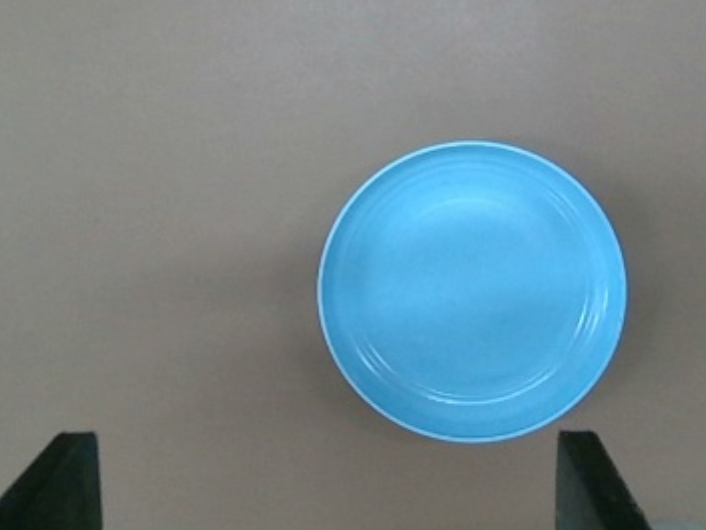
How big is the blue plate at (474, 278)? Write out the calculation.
True size ≈ 19.6 cm
Opposite edges: (319, 292), (624, 292)
Size in the image = 624 − 319 = 305 px
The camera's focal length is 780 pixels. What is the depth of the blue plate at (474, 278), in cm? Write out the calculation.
Depth = focal length × true size ÷ size in the image = 780 × 19.6 ÷ 305 = 50.1 cm
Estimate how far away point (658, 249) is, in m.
0.514
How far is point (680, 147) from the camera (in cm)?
50.9
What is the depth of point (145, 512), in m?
0.546
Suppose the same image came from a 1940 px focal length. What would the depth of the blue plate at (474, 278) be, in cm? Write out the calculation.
Depth = focal length × true size ÷ size in the image = 1940 × 19.6 ÷ 305 = 124.7 cm
